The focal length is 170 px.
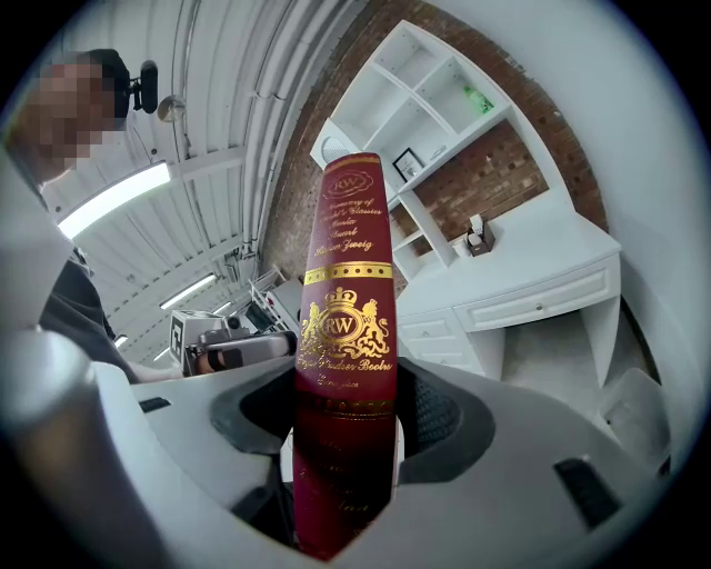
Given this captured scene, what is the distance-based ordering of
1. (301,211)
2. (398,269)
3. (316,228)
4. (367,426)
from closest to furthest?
(367,426), (316,228), (398,269), (301,211)

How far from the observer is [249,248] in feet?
10.131

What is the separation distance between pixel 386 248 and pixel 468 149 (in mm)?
1146

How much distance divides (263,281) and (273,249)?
0.729 m

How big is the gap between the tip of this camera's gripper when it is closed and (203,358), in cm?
18.0

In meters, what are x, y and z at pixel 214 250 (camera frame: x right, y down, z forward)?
(-2.639, -0.509, 2.737)

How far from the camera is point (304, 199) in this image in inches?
71.91

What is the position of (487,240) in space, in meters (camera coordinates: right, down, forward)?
(0.677, -0.179, 0.685)

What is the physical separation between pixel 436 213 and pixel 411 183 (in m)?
0.346

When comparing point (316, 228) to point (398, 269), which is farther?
point (398, 269)

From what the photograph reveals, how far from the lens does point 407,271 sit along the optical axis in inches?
44.15

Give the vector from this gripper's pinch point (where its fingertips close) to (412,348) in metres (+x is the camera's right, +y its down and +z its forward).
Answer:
(0.376, 0.370, 0.804)

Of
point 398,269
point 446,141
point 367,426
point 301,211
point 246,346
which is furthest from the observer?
point 301,211

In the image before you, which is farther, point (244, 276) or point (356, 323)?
point (244, 276)

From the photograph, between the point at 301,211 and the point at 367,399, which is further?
the point at 301,211

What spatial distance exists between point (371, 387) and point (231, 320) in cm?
23.0

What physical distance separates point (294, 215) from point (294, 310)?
151.9 centimetres

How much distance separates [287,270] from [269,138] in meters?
2.381

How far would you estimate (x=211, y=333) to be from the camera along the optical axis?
17.3 cm

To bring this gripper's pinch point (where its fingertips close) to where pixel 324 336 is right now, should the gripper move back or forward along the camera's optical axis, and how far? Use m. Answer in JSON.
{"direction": "back", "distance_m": 0.023}

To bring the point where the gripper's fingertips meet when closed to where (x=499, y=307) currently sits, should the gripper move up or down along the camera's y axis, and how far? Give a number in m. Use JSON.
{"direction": "down", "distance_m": 0.056}

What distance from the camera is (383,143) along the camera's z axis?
86.4cm

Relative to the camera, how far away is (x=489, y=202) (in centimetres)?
78.9

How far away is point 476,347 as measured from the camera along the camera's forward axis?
2.052 ft

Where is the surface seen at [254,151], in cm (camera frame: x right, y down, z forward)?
(-91.5, -120.3, 126.1)

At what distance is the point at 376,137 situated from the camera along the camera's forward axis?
75.2 centimetres

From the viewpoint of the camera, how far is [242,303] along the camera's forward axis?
5.237m
